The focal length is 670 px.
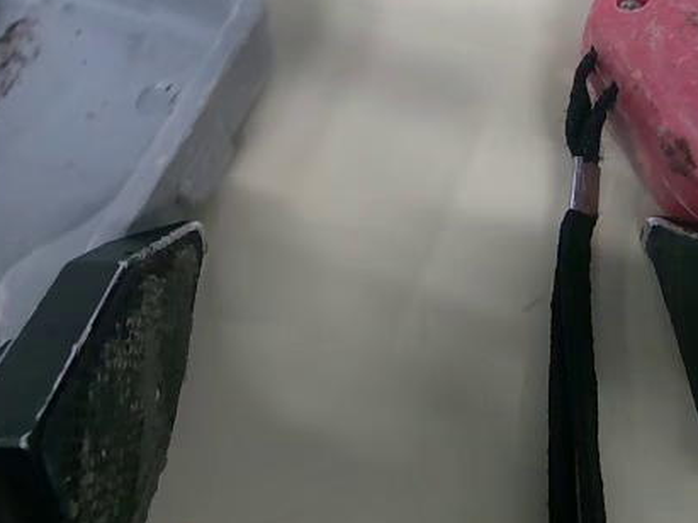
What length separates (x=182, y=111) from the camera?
9.7 cm

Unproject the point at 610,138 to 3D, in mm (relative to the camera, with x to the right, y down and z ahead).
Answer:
(43, -20, 108)

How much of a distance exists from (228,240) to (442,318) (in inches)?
1.41

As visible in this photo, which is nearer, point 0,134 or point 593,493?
point 593,493

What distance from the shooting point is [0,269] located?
10.6 cm

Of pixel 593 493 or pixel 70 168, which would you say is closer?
pixel 593 493

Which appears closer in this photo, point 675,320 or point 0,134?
point 675,320

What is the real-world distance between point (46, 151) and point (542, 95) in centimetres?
8.5

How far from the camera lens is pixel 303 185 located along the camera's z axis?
0.11m

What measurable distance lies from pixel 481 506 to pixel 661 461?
0.081 feet

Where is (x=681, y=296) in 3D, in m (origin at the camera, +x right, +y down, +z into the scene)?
(0.046, 0.005, 0.091)

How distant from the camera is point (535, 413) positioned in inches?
3.66

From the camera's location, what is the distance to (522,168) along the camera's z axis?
10.7 centimetres

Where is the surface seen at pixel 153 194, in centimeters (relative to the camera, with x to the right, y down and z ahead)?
(-2.7, -0.9, 9.3)

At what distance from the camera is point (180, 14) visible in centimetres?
11.9

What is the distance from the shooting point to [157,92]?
0.380 ft

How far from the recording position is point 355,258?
0.10 meters

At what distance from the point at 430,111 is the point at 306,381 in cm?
4.9

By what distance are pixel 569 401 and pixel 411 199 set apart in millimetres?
38

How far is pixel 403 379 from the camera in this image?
0.10m

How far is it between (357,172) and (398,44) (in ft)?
0.09
